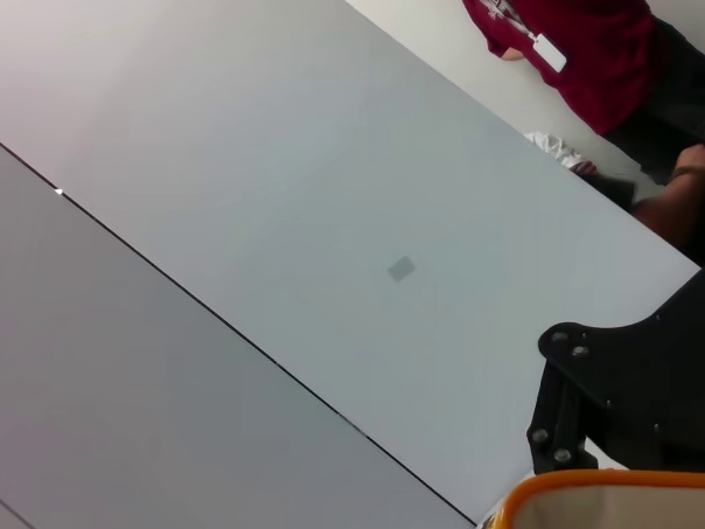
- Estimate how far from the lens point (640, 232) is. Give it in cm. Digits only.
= 70.5
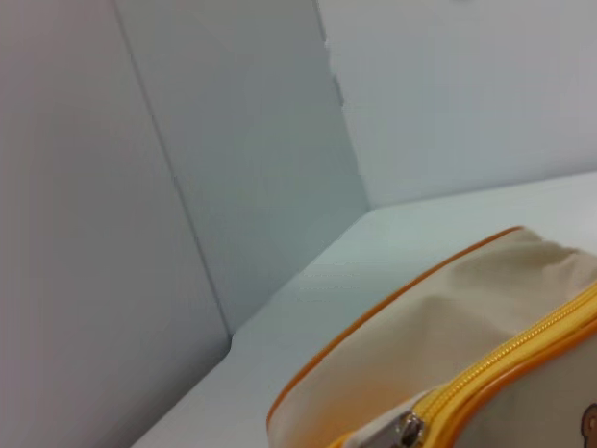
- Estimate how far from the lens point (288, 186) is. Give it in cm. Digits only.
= 68.9
